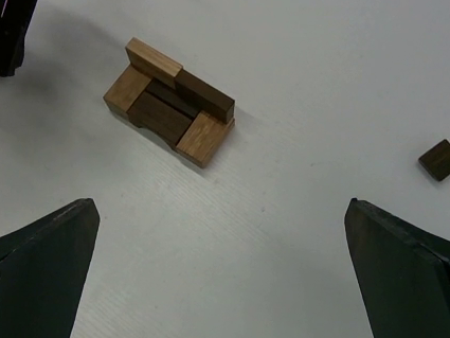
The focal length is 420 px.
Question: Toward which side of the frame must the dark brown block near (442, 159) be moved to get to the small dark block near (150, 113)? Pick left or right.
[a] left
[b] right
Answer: a

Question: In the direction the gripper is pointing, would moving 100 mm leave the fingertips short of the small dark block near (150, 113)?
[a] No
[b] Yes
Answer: b

